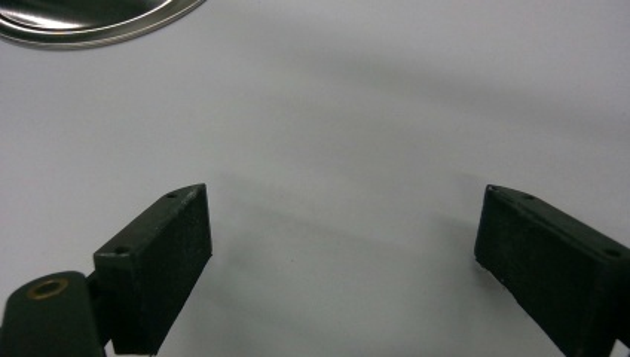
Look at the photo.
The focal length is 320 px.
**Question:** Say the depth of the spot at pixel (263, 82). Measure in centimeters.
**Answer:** About 13.5 cm

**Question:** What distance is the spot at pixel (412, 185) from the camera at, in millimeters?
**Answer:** About 114 mm

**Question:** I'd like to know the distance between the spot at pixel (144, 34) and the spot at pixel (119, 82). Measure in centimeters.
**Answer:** About 2.8 cm

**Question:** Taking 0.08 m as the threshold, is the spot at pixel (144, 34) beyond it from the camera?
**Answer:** Yes

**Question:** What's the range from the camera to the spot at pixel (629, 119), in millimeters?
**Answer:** About 124 mm

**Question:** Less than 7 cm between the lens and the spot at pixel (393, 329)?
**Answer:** No

